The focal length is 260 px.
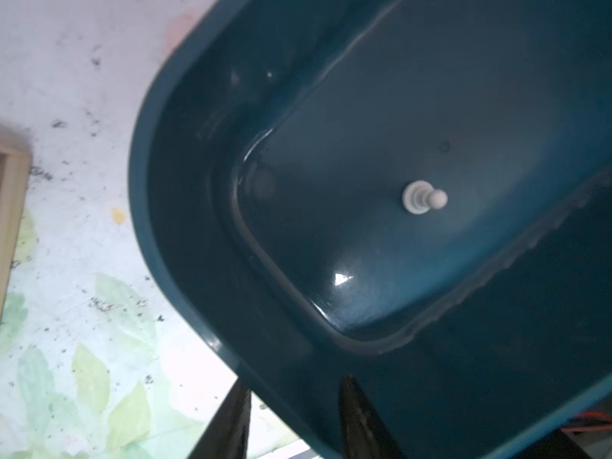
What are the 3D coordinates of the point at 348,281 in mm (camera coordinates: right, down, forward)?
(24, 29, 148)

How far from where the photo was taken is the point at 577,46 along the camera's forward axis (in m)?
0.135

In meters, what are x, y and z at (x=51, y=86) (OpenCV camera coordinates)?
(-0.124, -0.065, 0.124)

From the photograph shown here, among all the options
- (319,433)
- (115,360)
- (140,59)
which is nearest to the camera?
(319,433)

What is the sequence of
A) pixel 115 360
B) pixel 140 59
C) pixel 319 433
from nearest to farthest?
pixel 319 433 → pixel 140 59 → pixel 115 360

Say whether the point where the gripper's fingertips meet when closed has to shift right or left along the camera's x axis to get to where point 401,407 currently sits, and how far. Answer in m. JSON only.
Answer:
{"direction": "right", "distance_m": 0.057}

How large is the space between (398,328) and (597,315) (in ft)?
0.289

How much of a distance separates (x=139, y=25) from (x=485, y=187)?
190 millimetres

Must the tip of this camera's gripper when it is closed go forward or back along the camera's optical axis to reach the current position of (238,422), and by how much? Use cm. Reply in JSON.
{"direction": "back", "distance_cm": 2.3}

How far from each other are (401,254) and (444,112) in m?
0.072

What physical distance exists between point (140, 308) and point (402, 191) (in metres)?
0.160

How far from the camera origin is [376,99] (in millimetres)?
133

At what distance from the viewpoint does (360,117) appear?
13.4cm

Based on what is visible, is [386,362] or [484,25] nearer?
[484,25]

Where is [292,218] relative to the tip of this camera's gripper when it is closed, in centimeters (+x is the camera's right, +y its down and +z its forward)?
(-0.2, -6.0, 4.7)

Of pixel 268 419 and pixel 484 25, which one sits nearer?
pixel 484 25

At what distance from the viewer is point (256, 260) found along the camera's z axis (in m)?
0.137

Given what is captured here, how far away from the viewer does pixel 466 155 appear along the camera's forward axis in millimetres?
141

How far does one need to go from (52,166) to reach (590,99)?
0.276m

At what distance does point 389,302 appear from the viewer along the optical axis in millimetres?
153

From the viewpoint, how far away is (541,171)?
0.477 feet

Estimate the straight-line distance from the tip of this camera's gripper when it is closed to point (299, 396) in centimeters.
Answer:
0.5

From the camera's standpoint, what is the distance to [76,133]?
12.7cm

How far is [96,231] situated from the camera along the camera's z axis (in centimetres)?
13.5

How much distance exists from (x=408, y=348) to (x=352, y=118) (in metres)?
0.131

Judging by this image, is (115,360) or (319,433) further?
(115,360)

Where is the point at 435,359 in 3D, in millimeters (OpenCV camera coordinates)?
(75, 71, 150)
